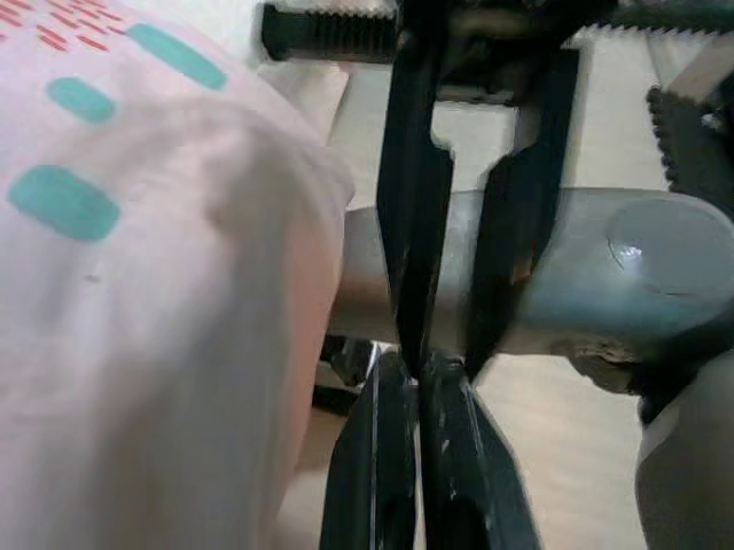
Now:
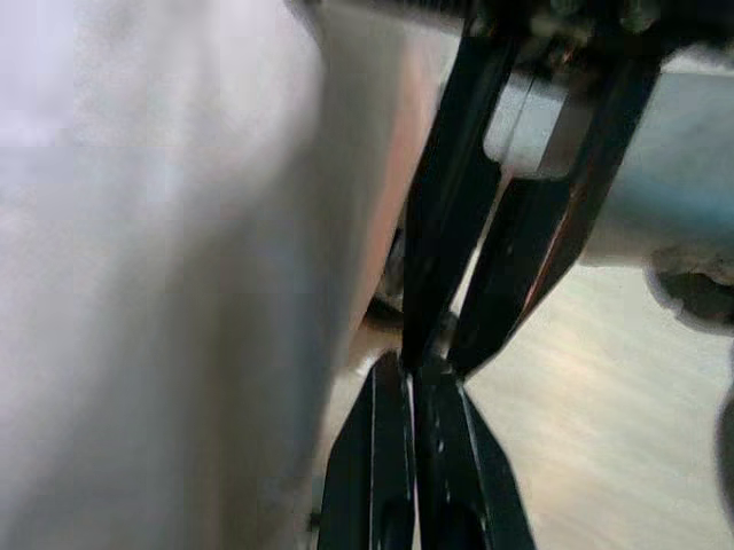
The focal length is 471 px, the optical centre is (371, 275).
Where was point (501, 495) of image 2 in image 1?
on the gripper
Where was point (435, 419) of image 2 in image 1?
on the gripper
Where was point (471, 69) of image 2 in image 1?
moved
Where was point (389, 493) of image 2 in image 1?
on the gripper
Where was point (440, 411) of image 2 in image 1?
on the gripper
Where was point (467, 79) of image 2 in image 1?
moved
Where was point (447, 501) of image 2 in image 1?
on the gripper
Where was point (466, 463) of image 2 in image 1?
on the gripper
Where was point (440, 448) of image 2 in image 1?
on the gripper
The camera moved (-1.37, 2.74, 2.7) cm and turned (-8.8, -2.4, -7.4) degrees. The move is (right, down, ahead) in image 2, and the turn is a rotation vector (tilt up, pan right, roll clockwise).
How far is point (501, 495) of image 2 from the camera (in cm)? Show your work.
In image 1: it moves with the camera, so can't triangulate
Depth by eye ≈ 6.9 cm
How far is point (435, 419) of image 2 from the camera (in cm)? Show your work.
In image 1: it moves with the camera, so can't triangulate
Depth by eye ≈ 8.0 cm
